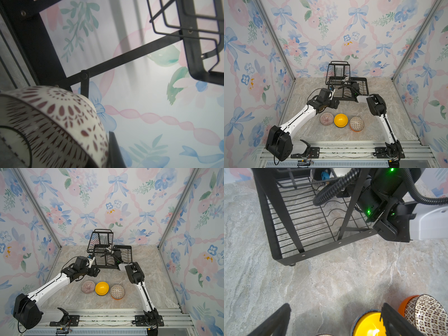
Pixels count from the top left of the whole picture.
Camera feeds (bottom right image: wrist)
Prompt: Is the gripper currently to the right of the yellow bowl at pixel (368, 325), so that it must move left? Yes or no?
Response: No

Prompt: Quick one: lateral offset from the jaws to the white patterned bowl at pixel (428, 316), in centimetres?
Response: Right by 24 cm

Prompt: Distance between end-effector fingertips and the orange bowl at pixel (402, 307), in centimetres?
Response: 23 cm

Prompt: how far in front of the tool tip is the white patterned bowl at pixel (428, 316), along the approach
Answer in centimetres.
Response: 9 cm

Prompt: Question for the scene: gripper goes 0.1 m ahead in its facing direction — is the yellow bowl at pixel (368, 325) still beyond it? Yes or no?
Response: No

